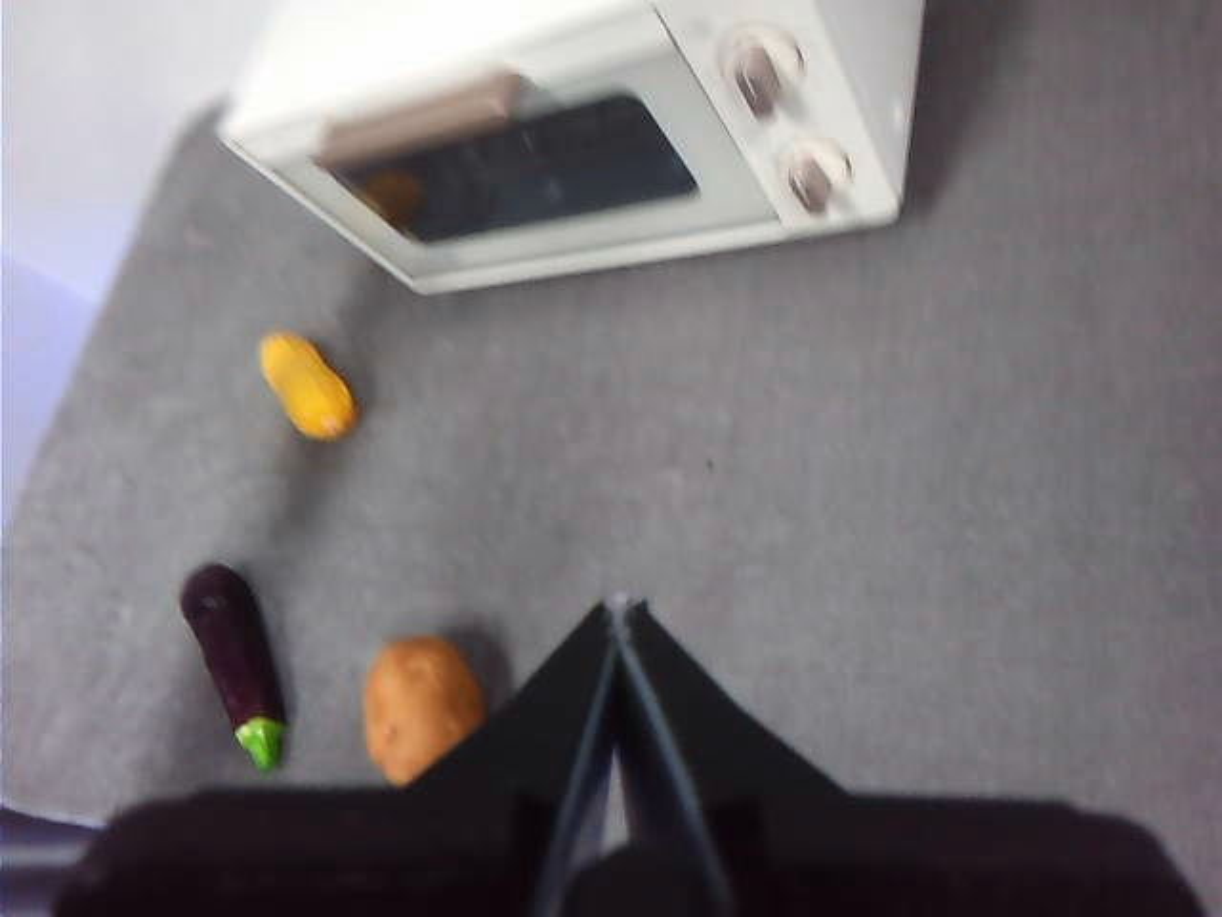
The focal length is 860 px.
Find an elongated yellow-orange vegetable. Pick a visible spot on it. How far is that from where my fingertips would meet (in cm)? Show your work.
Where the fingertips would meet: at (626, 622), depth ~ 13.4 cm
Elongated yellow-orange vegetable: at (316, 400), depth ~ 64.6 cm
Forward = object depth - fingertip depth = 64.6 - 13.4 = 51.2 cm
Right of the fingertips ~ -23.3 cm
Down from the fingertips ~ -6.8 cm
Total distance = sqrt(forward**2 + right**2 + down**2) = sqrt(51.2**2 + (-23.3)**2 + (-6.8)**2) = 56.7 cm
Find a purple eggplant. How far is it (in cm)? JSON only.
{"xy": [218, 602], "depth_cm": 60.8}
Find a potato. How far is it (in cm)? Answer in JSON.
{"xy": [422, 692], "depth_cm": 46.7}
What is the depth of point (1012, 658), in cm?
38.0
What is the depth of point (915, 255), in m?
0.484
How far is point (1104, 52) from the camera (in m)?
0.476
